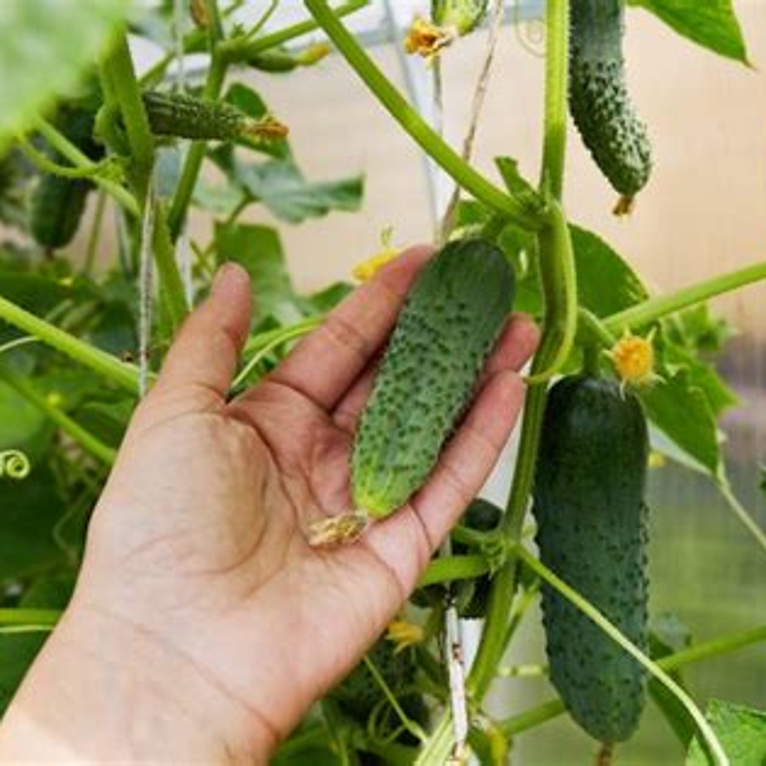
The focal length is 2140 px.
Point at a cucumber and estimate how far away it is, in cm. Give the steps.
Pixel: (596, 550)
Edge pixels: (587, 375), (606, 745)
Size in pixels = sqrt((606 - 587)^2 + (745 - 375)^2) = 370 px
Actual size: about 11.6 cm
Depth = focal length * actual size / size in pixels = 2140 * 11.6 / 370 = 67.1 cm
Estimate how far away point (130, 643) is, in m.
0.625
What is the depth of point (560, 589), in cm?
67.0
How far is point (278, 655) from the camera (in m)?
0.646
